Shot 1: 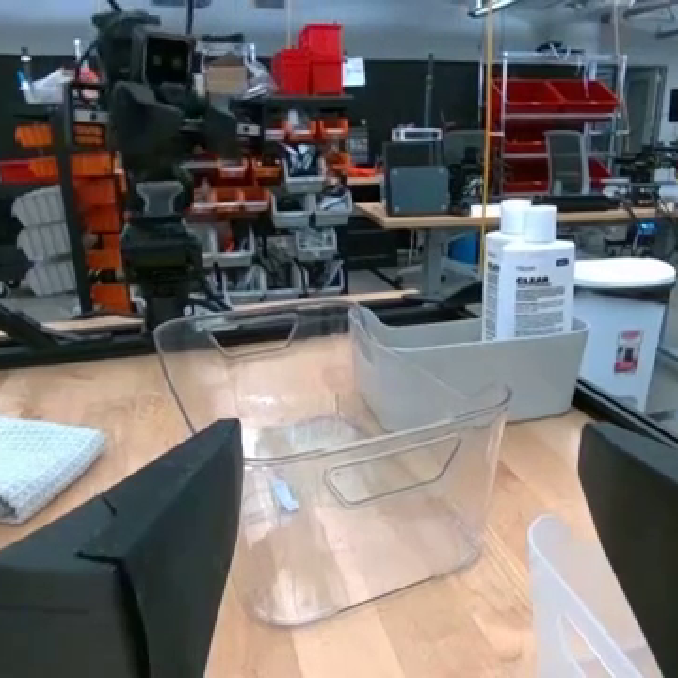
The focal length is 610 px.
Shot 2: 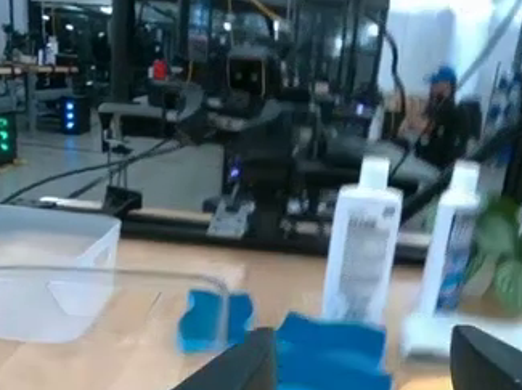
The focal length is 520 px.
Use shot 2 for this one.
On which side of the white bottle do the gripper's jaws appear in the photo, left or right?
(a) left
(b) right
a
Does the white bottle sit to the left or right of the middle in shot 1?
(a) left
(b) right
b
